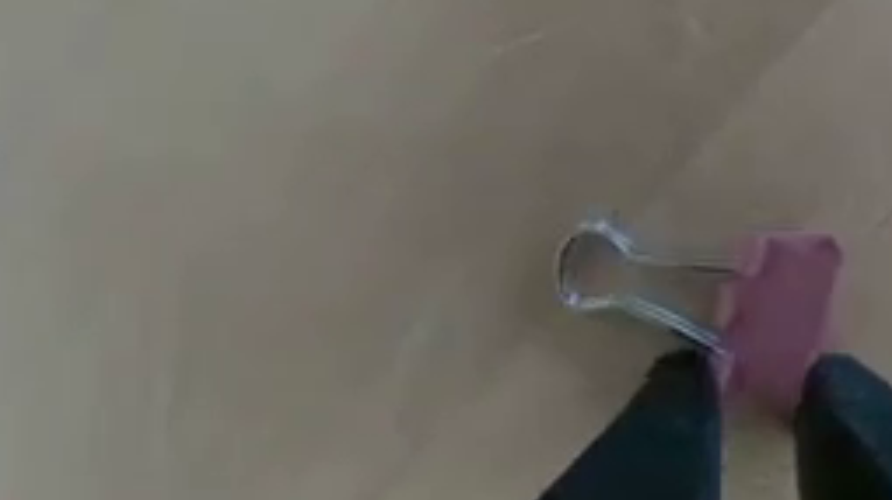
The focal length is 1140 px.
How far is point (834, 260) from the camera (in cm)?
10.5
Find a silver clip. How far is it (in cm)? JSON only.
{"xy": [596, 232], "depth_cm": 10.2}
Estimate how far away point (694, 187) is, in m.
0.10
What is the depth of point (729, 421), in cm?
10.7
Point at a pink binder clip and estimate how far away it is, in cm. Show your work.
Location: (767, 337)
Endpoints: (556, 283), (825, 328)
Size in the image = sqrt((825 - 556)^2 + (328 - 283)^2) = 273 px
Physical size: about 2.5 cm
Depth = focal length * physical size / size in the image = 1140 * 2.5 / 273 = 10.4 cm
